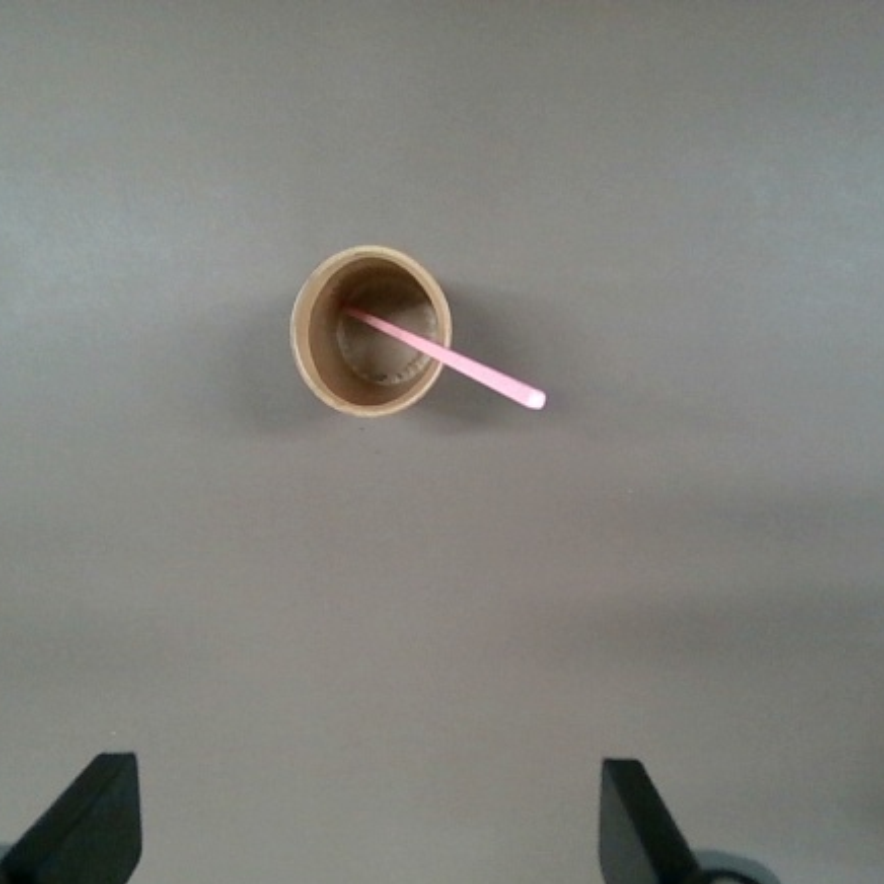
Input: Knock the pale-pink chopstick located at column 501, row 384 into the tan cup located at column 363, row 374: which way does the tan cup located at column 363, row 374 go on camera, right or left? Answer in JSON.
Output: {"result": "left"}
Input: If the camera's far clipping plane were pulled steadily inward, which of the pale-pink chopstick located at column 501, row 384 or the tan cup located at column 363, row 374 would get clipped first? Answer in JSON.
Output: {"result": "the tan cup"}
